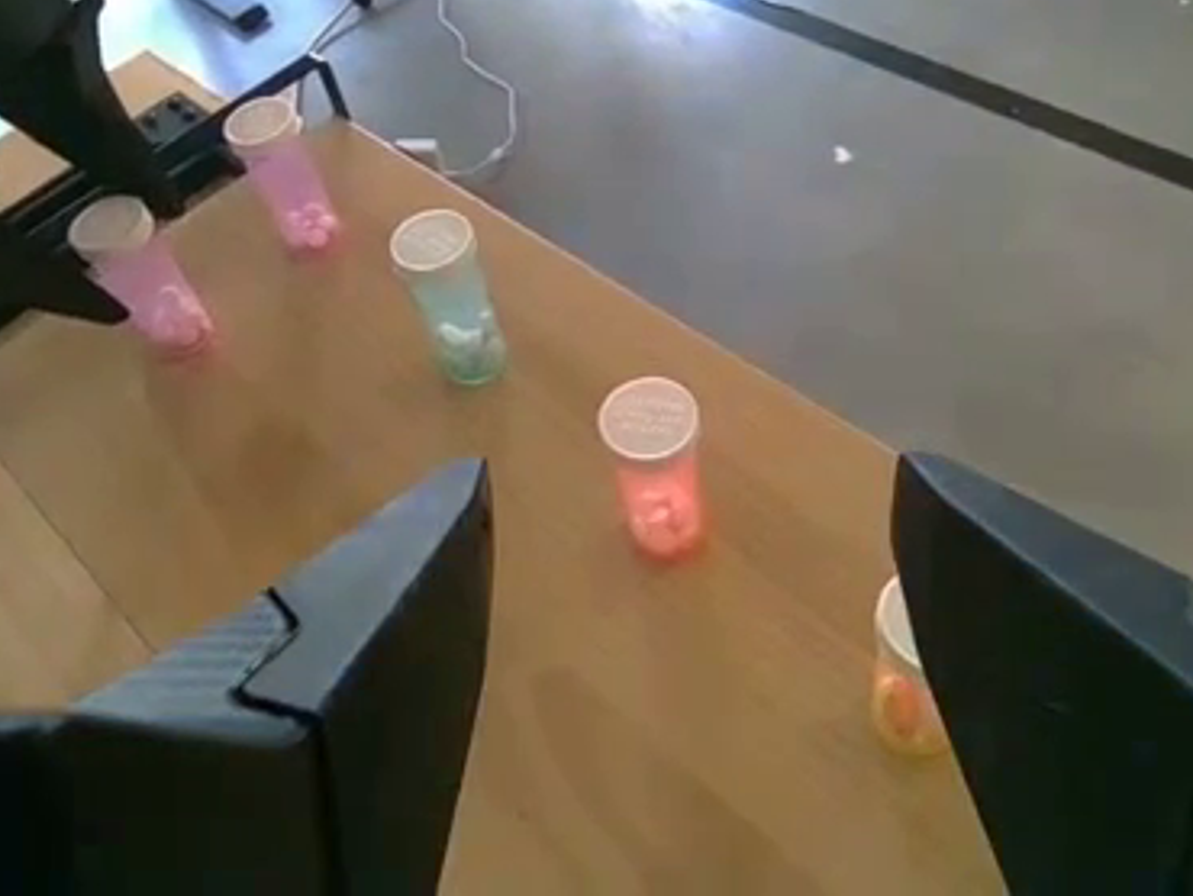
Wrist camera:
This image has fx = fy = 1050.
If we keep only the pixel columns to the right of the green bottle at <446, 291>'s center, is the red-orange bottle at <656, 462>'s center kept?
Yes.
With zero at the image's left edge, would a horizontal ruler reading at the green bottle at <446, 291> exceed one at the red-orange bottle at <656, 462>?
No.
